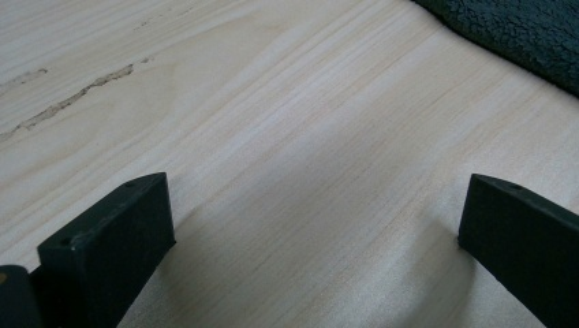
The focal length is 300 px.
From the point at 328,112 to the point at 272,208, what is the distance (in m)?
0.046

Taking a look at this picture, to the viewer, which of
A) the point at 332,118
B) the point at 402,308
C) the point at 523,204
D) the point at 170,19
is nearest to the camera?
the point at 523,204

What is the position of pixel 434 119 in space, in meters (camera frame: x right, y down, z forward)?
(0.059, -0.018, 0.120)

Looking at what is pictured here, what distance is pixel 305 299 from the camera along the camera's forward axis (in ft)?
0.299

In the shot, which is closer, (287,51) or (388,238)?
(388,238)

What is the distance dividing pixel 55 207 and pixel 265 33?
0.366 feet

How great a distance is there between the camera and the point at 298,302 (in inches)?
3.57

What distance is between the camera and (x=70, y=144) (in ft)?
0.375

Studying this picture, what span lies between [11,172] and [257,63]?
0.339 ft

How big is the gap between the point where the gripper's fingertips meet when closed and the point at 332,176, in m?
0.008

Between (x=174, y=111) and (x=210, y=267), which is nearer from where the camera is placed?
(x=210, y=267)

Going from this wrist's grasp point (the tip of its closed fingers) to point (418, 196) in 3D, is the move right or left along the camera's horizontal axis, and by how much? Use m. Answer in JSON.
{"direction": "right", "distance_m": 0.036}

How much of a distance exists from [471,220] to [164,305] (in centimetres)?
9.4

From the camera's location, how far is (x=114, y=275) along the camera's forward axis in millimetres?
59

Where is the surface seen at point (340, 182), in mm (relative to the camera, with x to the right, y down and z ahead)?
(19, 7, 108)

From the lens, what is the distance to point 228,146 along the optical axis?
0.114 metres

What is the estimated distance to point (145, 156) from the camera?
0.112 metres

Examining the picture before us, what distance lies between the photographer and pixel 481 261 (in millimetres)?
82

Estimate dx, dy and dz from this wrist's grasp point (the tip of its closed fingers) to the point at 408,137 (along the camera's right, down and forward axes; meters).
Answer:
(0.037, -0.018, 0.002)

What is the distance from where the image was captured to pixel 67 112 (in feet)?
0.396

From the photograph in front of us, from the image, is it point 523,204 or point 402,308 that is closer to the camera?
point 523,204

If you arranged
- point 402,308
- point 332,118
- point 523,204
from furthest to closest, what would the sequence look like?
1. point 332,118
2. point 402,308
3. point 523,204

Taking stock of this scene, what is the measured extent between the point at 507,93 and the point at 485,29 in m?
0.033

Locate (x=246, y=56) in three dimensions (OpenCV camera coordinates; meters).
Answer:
(-0.020, -0.049, 0.134)

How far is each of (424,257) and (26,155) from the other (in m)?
0.149

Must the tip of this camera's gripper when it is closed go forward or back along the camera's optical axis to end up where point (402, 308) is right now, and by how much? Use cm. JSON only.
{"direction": "back", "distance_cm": 2.4}

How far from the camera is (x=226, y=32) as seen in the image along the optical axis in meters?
0.142
